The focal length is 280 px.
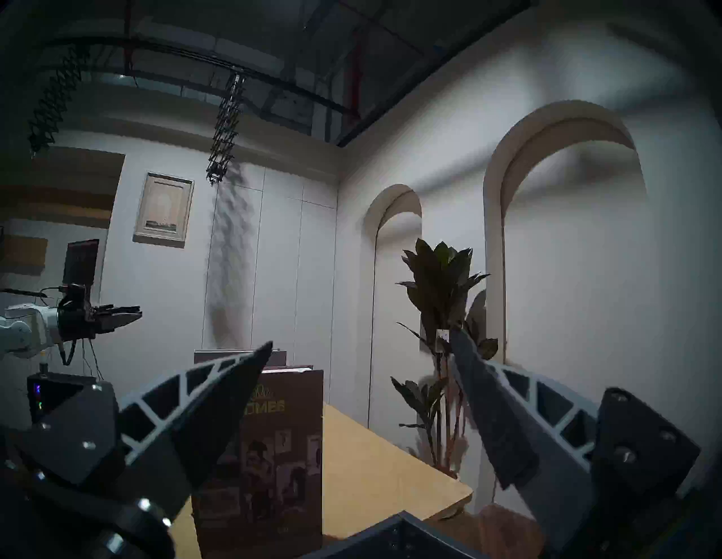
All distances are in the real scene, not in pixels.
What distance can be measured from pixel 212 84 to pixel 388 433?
3666 millimetres

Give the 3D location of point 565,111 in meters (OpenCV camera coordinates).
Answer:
(1.090, -0.891, 1.209)

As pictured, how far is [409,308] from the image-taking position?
220.4 centimetres

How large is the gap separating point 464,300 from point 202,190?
2.272 meters

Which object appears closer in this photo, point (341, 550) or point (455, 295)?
point (341, 550)

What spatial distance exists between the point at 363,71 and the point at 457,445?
3719 millimetres

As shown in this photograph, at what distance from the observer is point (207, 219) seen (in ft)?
7.440

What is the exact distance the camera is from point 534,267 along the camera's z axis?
142.9cm

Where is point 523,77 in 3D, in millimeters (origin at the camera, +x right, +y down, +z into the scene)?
(946, -1165, 1327)

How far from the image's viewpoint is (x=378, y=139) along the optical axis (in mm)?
2505

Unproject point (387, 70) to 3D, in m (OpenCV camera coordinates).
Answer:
(0.344, -2.415, 2.875)

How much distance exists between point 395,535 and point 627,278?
1.430 metres

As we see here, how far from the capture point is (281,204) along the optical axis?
8.632 feet

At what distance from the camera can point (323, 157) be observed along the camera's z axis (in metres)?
2.907

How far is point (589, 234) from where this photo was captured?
1194mm

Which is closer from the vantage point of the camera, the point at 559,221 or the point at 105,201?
the point at 559,221

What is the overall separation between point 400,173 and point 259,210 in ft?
4.348

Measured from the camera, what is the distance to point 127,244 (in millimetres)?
1929

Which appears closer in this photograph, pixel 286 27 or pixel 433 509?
pixel 433 509

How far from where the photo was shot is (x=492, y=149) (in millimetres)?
1500

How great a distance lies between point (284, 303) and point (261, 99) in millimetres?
2808

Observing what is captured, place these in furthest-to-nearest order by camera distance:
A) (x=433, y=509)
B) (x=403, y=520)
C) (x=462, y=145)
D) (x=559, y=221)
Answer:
(x=462, y=145) > (x=559, y=221) > (x=433, y=509) > (x=403, y=520)

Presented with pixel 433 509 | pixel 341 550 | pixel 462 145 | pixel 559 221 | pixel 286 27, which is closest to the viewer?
pixel 341 550
